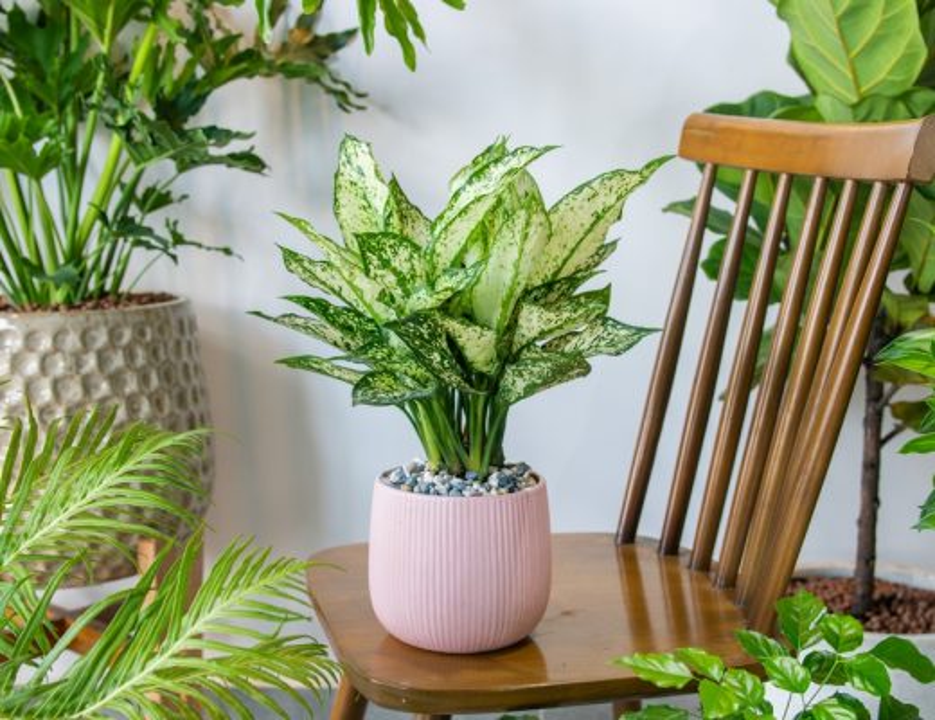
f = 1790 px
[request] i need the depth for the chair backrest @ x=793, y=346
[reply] approximately 1.88 m
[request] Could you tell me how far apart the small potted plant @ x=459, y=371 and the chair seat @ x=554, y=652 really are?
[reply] approximately 0.27 m
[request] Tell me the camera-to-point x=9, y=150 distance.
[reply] approximately 1.98 m
